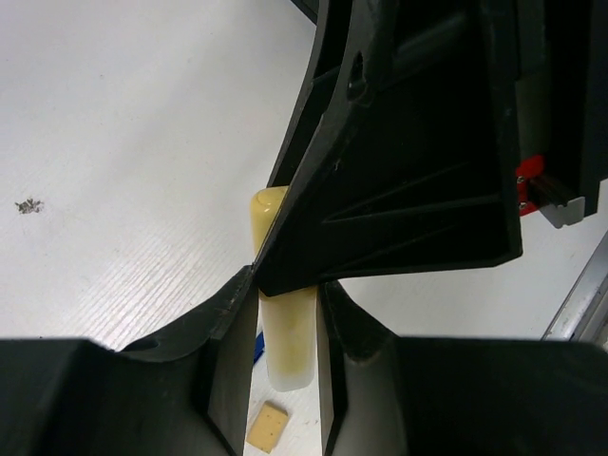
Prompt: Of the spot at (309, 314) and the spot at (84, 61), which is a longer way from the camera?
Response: the spot at (84, 61)

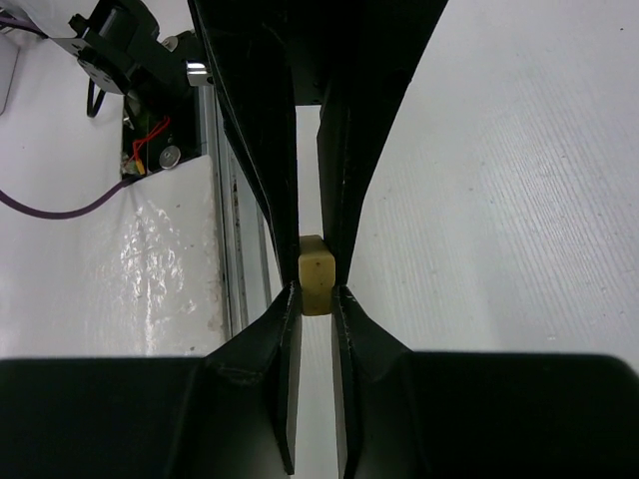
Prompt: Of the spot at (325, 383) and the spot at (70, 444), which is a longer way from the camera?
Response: the spot at (325, 383)

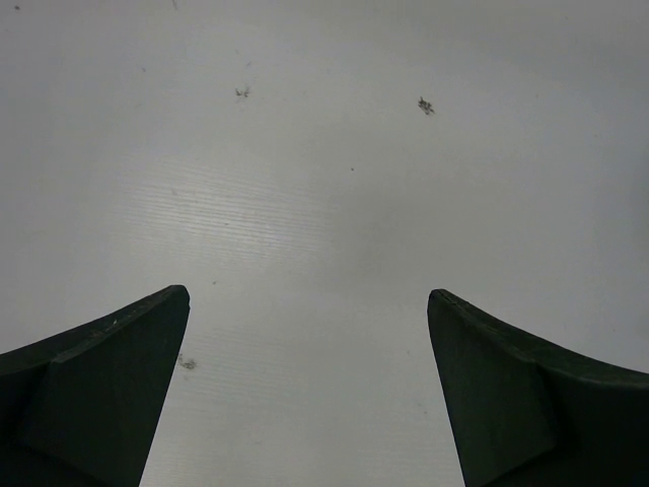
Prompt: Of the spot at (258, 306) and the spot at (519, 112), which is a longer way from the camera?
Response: the spot at (519, 112)

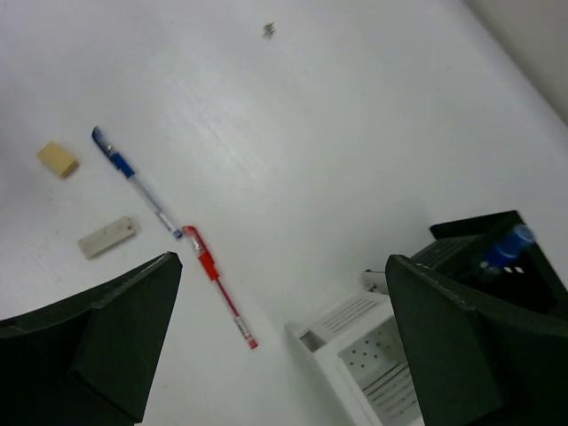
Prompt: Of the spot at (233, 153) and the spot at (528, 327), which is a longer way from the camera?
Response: the spot at (233, 153)

